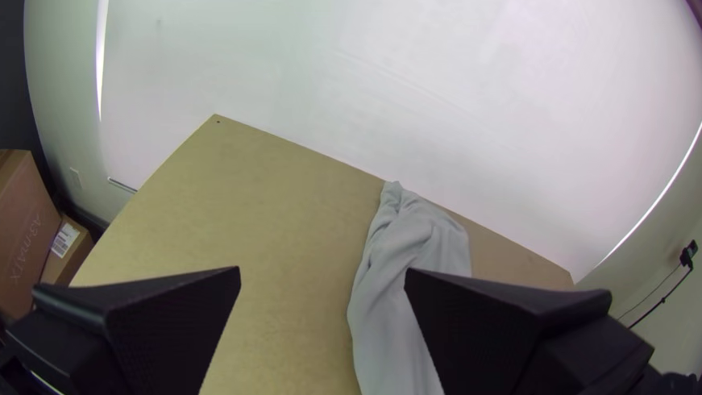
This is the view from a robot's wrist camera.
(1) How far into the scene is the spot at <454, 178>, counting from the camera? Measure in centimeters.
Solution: Somewhere near 61.4 centimeters.
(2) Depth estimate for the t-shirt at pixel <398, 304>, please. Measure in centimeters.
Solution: 37.9 centimeters.
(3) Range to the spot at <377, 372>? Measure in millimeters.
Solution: I'd estimate 307 millimeters.
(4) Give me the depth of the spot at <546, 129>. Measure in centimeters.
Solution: 50.8 centimeters from the camera.
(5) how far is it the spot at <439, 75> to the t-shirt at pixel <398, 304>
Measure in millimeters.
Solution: ~406 millimeters
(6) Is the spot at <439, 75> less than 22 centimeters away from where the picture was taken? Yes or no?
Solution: No
